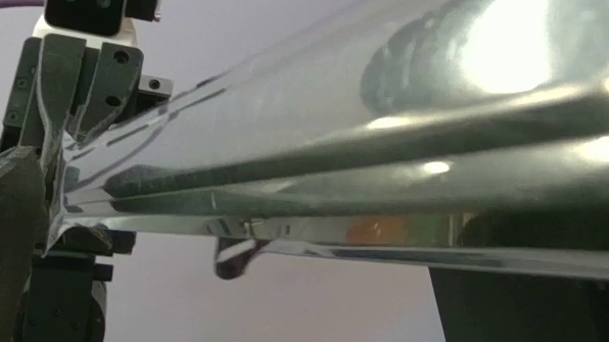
Looking at the surface at (25, 327) and the surface at (171, 1), the camera sits closer to the surface at (25, 327).
The surface at (457, 298) sits 125 mm from the camera.
As far as I can tell, the surface at (75, 327) is 374 mm from the camera.
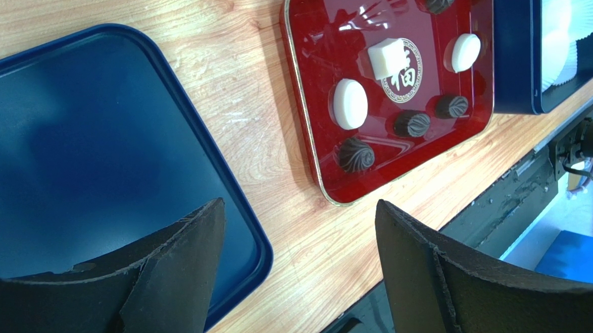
Looking at the surface at (561, 268) and the surface at (0, 30), the camera sits closer to the surface at (0, 30).
The surface at (591, 5) sits 388 mm from the camera.
As far as I can tell, the surface at (127, 190) is 188 mm from the camera.
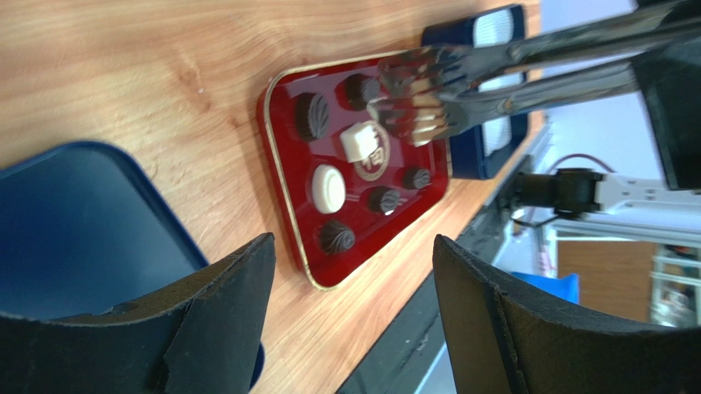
Looking at the surface at (184, 300) and the surface at (135, 189), the camera sits closer to the surface at (184, 300).
The surface at (443, 193) sits 418 mm from the camera.
As far as I can tell, the surface at (578, 115) is 843 mm from the camera.
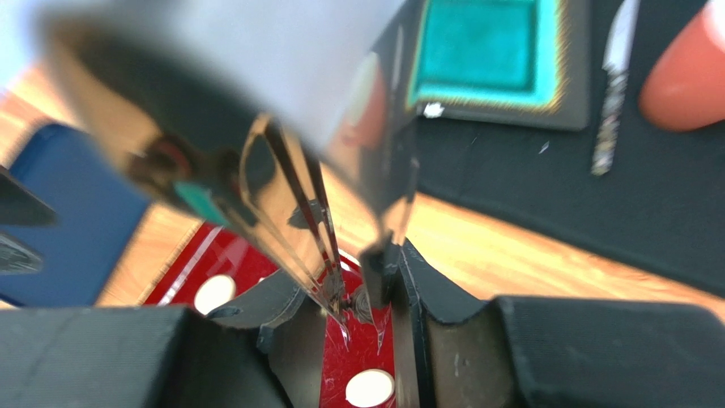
Looking at the surface at (18, 105) and the surface at (690, 280), the camera sits closer to the surface at (690, 280).
The surface at (486, 144) sits 348 mm from the camera.
As far as I can tell, the surface at (576, 200) is 321 mm from the camera.
